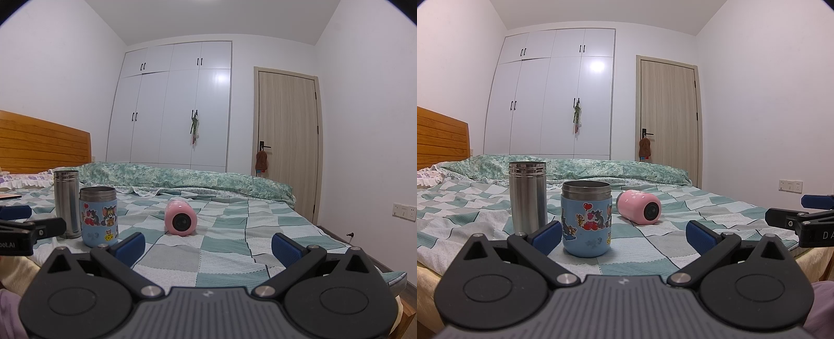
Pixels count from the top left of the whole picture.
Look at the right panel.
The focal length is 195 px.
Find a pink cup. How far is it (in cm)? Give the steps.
Position in the image: (639, 207)
Edges: (634, 223), (642, 191)
Apparent size = sqrt((642 - 634)^2 + (223 - 191)^2) = 33 px
Actual size ≈ 7.9 cm
Distance from the camera = focal length * actual size / apparent size = 195 * 7.9 / 33 = 46.7 cm
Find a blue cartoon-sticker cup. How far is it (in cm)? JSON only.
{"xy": [586, 219], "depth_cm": 26.7}
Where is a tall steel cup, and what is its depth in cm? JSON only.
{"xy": [527, 197], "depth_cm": 26.4}
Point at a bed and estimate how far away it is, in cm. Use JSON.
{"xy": [716, 208], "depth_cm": 54.2}
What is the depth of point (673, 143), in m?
2.446
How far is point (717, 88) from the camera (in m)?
2.112
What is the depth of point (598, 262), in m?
0.262
